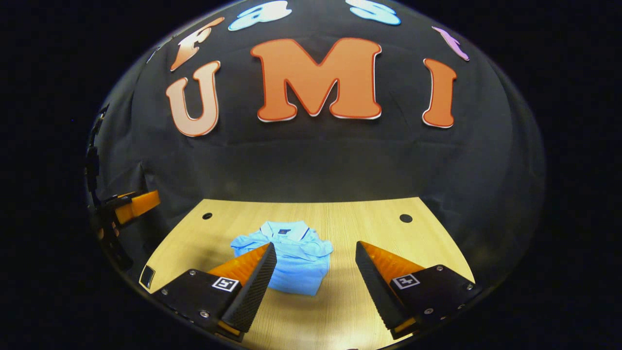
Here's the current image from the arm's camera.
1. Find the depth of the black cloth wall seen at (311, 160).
Its depth is about 511 mm.
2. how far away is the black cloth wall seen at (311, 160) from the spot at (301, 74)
About 311 mm.
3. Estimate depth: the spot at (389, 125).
The depth is 410 mm.
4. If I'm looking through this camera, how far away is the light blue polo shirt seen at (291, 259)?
About 368 mm from the camera.
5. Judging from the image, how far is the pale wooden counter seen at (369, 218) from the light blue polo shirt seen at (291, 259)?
roughly 318 mm
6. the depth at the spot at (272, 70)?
Roughly 312 mm.
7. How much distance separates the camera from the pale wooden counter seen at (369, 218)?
Maybe 524 mm.
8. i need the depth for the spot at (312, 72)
Its depth is about 318 mm.
